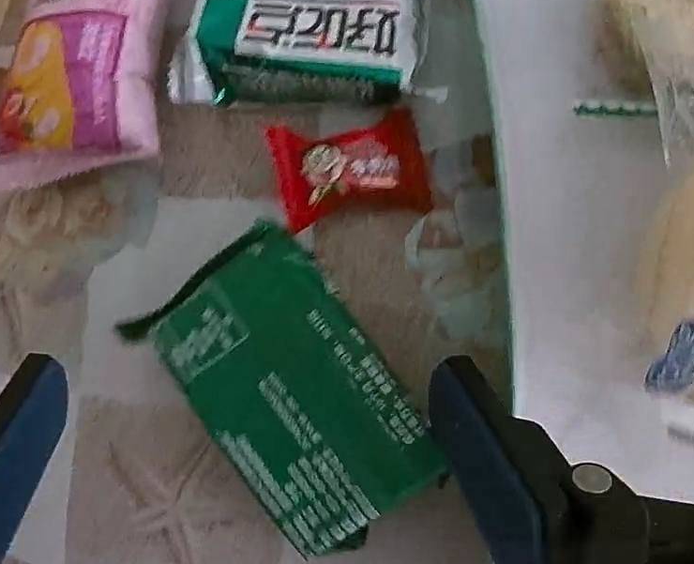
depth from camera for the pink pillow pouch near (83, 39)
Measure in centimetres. 13.5 centimetres from the camera.
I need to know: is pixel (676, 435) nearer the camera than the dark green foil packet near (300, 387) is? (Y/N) N
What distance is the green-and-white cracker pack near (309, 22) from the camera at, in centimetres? Around 13.9 centimetres.
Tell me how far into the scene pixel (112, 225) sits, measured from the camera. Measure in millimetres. Estimated at 162 millimetres.
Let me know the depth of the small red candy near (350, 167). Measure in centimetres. Estimated at 14.3 centimetres.
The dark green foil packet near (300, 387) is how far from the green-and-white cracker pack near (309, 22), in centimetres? Around 9.2 centimetres, point to point.
